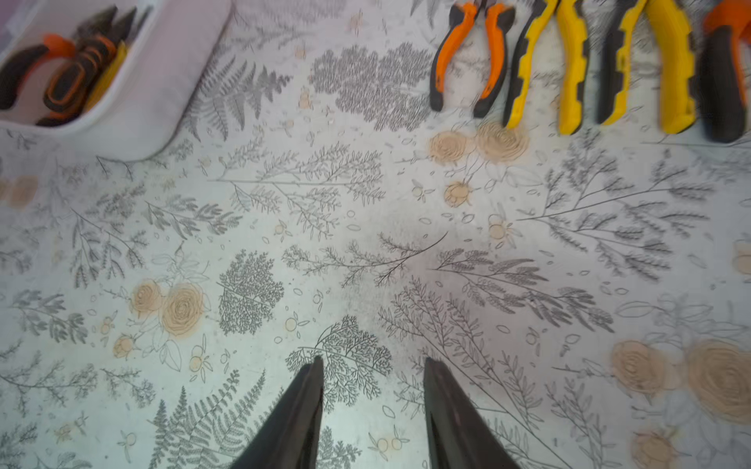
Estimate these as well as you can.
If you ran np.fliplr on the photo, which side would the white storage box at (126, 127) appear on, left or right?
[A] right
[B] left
A
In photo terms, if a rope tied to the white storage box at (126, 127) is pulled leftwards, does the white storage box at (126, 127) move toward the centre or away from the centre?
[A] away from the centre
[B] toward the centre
A
